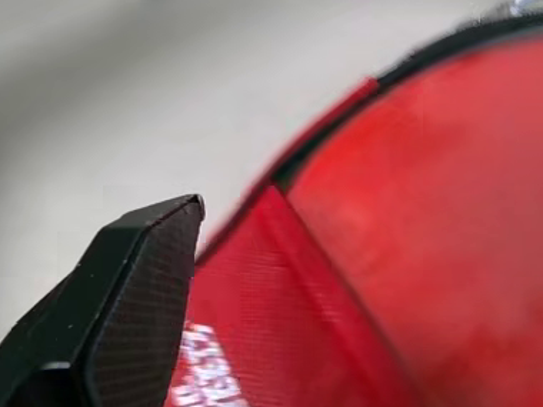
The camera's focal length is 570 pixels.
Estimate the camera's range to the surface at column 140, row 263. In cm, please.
8

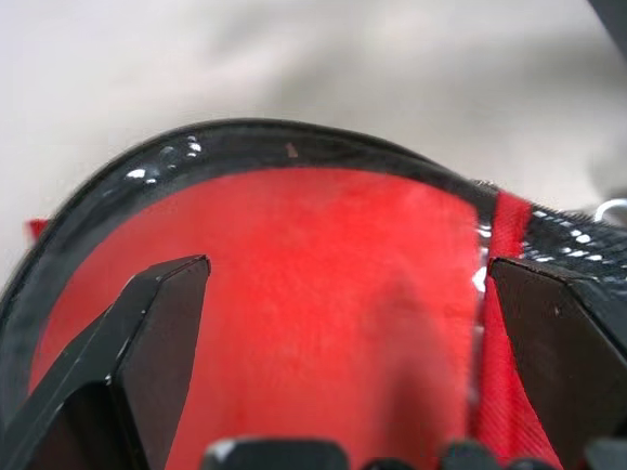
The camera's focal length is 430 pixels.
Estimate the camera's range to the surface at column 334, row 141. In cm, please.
16

